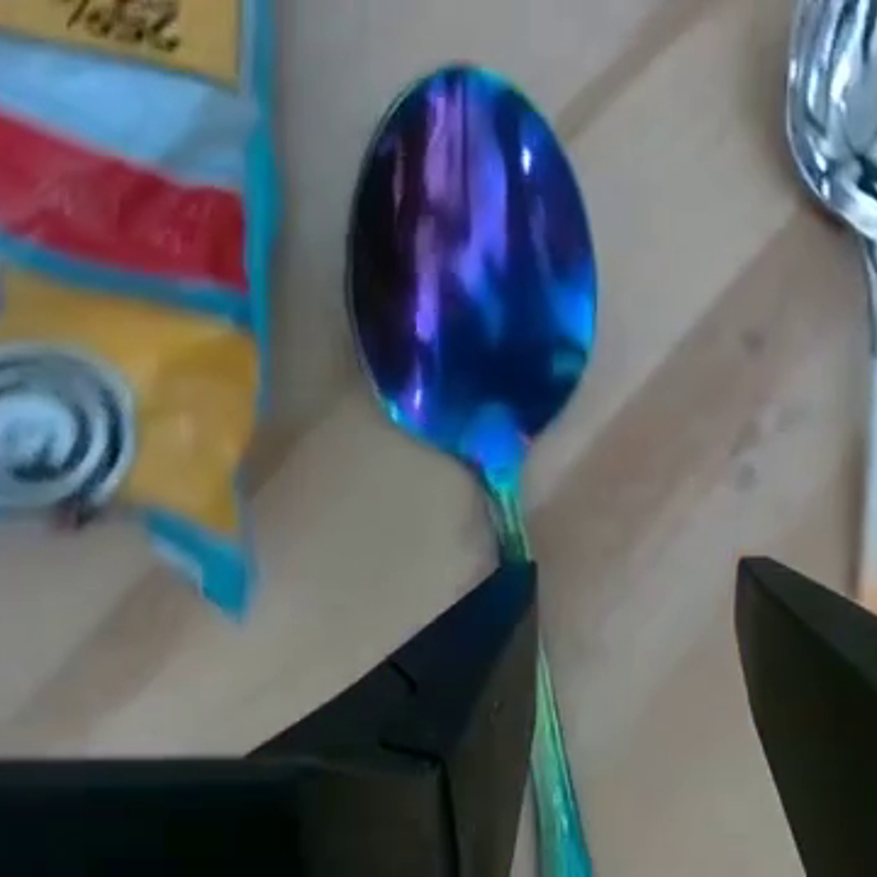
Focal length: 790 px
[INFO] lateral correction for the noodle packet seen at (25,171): left
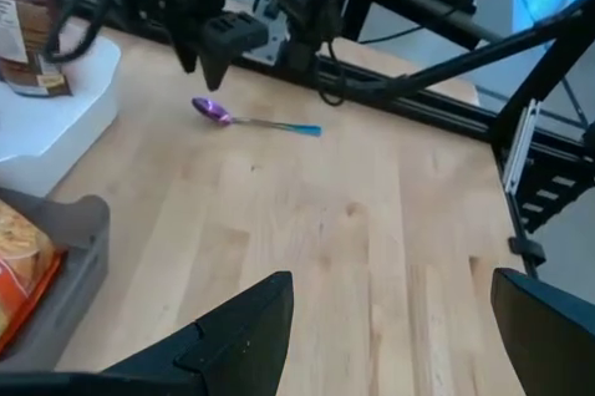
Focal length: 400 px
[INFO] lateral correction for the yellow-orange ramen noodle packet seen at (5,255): left
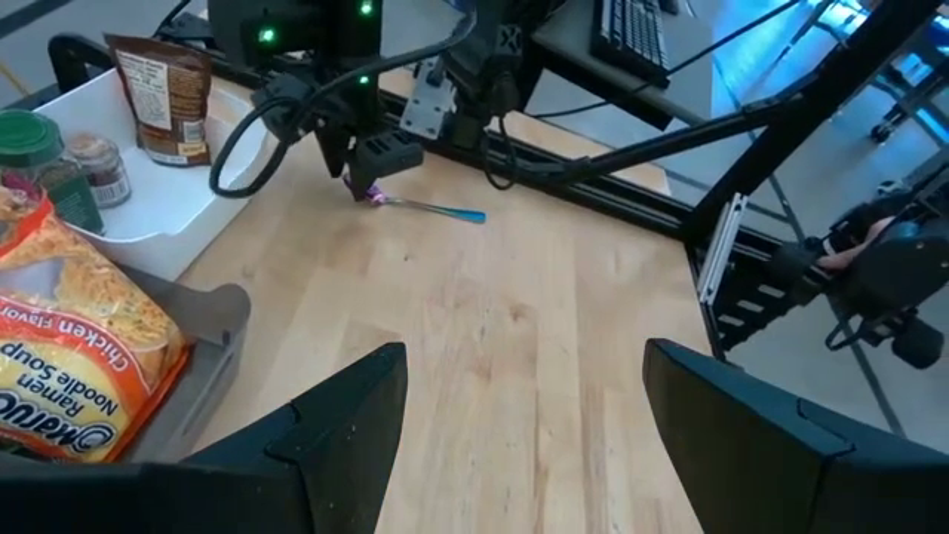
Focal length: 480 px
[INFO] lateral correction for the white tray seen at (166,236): left
